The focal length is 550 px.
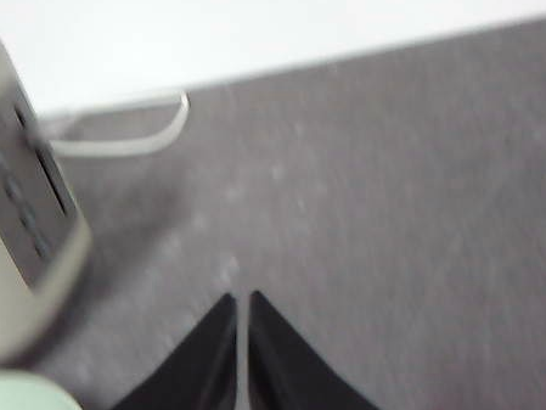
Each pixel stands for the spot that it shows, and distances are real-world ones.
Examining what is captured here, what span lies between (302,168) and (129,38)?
36.5cm

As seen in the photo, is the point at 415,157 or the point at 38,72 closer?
the point at 415,157

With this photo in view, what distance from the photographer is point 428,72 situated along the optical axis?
60.9 centimetres

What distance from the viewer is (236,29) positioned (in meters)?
0.698

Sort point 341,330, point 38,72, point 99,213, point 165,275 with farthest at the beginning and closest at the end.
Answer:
point 38,72 > point 99,213 > point 165,275 > point 341,330

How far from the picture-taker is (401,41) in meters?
0.695

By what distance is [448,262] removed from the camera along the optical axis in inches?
13.67

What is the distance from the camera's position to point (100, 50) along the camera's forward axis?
0.722 m

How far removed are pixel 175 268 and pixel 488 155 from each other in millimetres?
257

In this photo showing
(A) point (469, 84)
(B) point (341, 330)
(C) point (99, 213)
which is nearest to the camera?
(B) point (341, 330)

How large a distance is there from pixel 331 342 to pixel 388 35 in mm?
491

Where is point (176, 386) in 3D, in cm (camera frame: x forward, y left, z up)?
(8.2, 1.4, -2.7)

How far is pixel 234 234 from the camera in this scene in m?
0.420

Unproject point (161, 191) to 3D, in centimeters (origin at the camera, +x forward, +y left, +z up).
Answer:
(50.5, 10.4, 1.2)

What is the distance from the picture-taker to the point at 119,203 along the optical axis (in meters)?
0.503

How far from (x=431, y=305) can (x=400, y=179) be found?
0.464 feet

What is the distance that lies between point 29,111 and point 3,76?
0.029m

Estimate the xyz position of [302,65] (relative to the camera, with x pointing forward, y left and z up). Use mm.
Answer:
(718, -39, 185)

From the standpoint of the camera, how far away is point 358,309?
0.328 metres

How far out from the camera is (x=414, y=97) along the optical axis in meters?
0.561

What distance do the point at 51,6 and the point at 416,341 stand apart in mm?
630

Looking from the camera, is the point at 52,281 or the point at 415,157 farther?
the point at 415,157

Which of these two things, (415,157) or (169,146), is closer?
(415,157)
